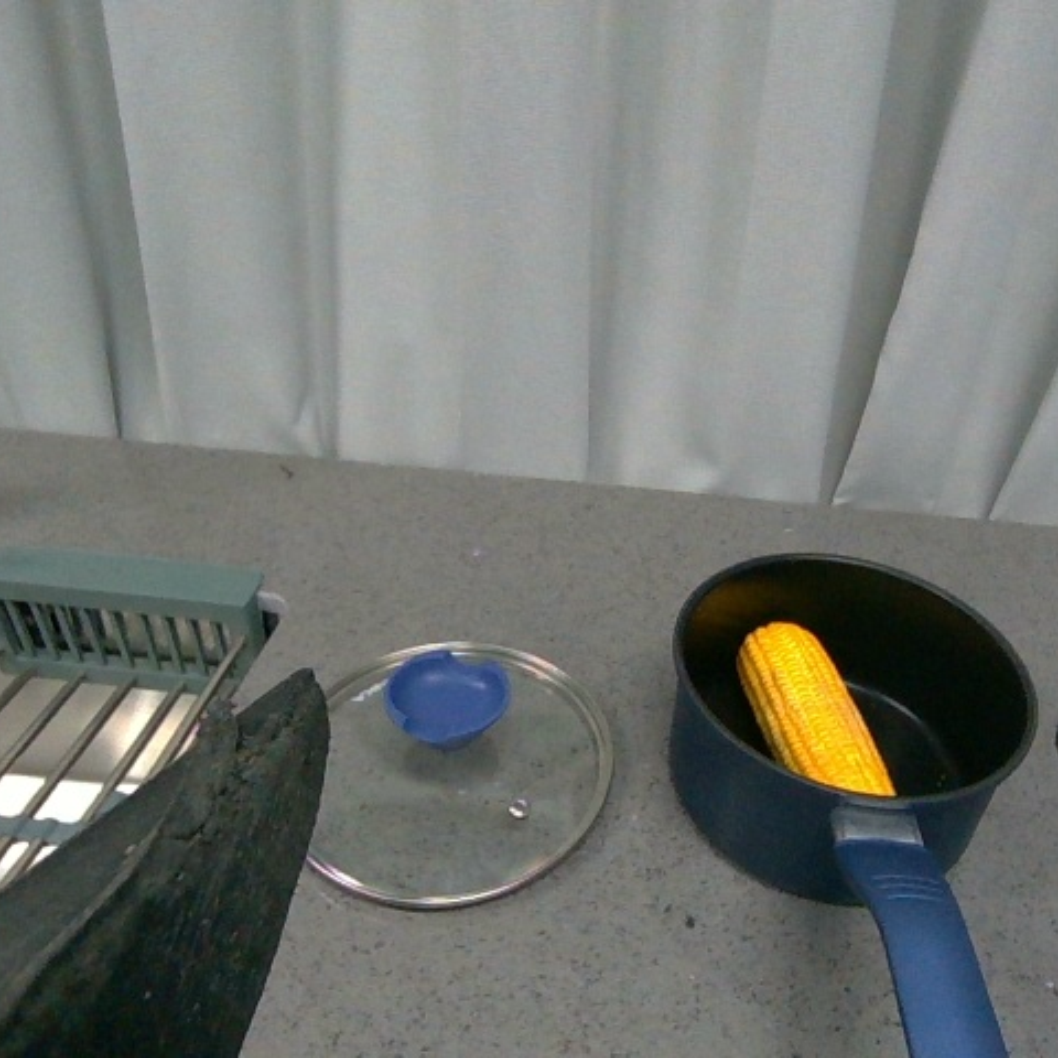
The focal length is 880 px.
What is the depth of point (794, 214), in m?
0.580
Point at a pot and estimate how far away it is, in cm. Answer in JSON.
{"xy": [942, 688], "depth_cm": 47.9}
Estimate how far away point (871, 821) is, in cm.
34.9
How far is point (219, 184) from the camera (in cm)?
60.4
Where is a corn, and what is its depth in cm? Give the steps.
Location: (805, 706)
Edge pixels: (768, 740), (851, 698)
Span in pixels = sqrt((851 - 768)^2 + (740 - 698)^2) = 93 px
Real span: about 4.6 cm
Distance = focal length * real span / span in pixels = 880 * 4.6 / 93 = 43.5 cm
